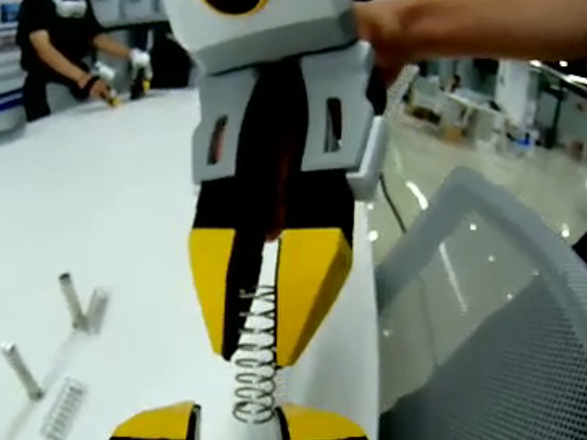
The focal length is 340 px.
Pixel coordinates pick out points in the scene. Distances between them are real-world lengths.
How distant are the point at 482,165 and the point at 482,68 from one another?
9.699 feet

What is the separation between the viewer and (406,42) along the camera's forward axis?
0.191m

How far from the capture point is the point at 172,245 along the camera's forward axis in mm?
389

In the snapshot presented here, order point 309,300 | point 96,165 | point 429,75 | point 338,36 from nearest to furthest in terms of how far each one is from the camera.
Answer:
point 309,300, point 338,36, point 96,165, point 429,75

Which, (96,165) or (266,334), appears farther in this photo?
(96,165)

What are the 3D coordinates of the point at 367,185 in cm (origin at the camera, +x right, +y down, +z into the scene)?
(2.7, -1.2, 12.0)

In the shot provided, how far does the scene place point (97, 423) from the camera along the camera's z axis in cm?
18.0

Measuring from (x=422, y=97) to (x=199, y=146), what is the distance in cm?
608.7

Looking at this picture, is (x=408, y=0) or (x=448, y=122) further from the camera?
(x=448, y=122)

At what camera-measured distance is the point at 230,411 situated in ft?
0.702

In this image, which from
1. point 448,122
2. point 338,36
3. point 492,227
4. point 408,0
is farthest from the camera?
point 448,122

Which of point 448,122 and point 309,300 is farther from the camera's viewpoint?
point 448,122

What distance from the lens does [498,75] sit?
5.614 m

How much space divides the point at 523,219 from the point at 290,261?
23.6 centimetres

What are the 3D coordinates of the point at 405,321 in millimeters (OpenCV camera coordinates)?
(116, 99, 326)

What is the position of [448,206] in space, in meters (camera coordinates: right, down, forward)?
(0.166, -0.017, 0.340)

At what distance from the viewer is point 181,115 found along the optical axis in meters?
1.060

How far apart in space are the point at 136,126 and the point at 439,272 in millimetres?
899

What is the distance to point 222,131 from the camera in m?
0.145

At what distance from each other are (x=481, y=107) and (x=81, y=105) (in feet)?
18.451

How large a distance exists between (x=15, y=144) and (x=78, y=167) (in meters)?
0.417

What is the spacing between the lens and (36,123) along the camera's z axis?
0.987 m

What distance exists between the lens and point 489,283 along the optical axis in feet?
0.840
